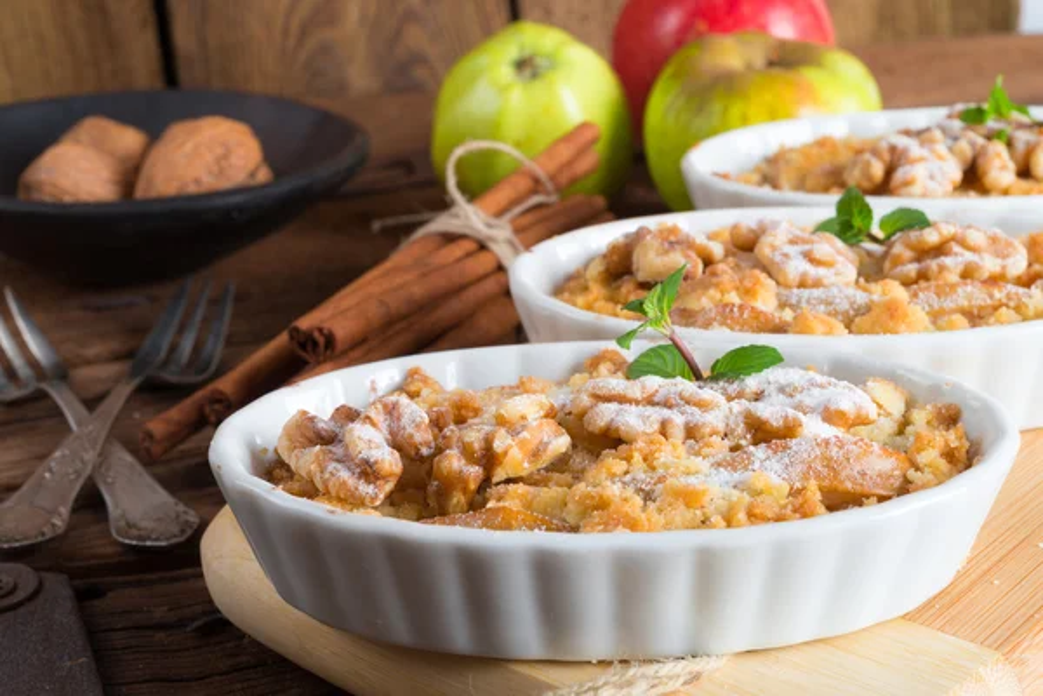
The depth offset of the bundle of cinnamon sticks at (405, 298) relative to the fluted white ramekin at (600, 571) is 19.2cm.
The depth offset of the green apple at (743, 94) relative to the baked golden crust at (623, 449) is 26.2cm.
The depth offset of pixel (760, 14) relative to pixel (454, 441) is 35.5cm.
The z-distance from the camera to pixel (520, 133) is 72.0cm.
